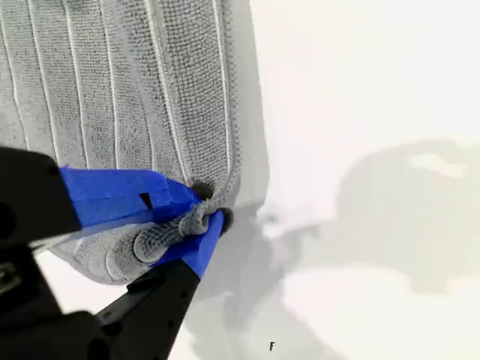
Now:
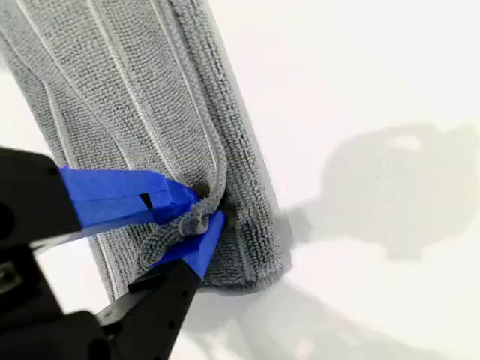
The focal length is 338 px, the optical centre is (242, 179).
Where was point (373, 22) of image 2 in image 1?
out of view
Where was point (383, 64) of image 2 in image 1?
out of view
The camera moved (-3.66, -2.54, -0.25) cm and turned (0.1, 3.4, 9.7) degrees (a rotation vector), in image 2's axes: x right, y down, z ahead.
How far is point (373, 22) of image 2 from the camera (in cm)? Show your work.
Same point in image 1: out of view, so can't triangulate
Depth: about 11.6 cm
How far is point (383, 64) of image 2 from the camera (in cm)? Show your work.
Same point in image 1: out of view, so can't triangulate
Depth: about 12.0 cm
